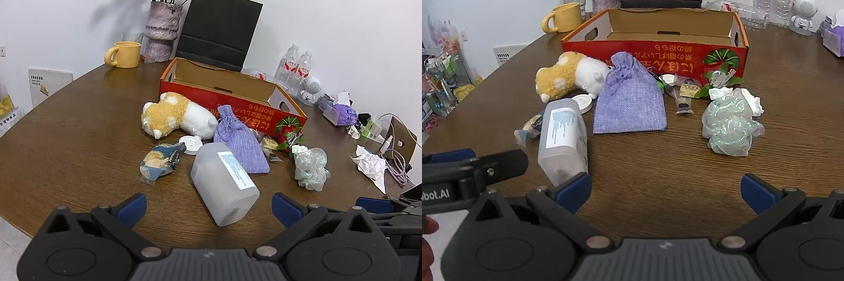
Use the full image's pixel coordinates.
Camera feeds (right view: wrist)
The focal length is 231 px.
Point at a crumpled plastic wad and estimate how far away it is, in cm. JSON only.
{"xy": [730, 125], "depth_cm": 24.0}
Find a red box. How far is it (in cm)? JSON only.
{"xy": [660, 46], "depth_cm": 35.3}
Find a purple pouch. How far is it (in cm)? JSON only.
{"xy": [629, 98], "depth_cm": 30.4}
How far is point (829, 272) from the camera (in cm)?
3.6
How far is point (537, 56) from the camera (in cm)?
51.4
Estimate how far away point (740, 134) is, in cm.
23.8
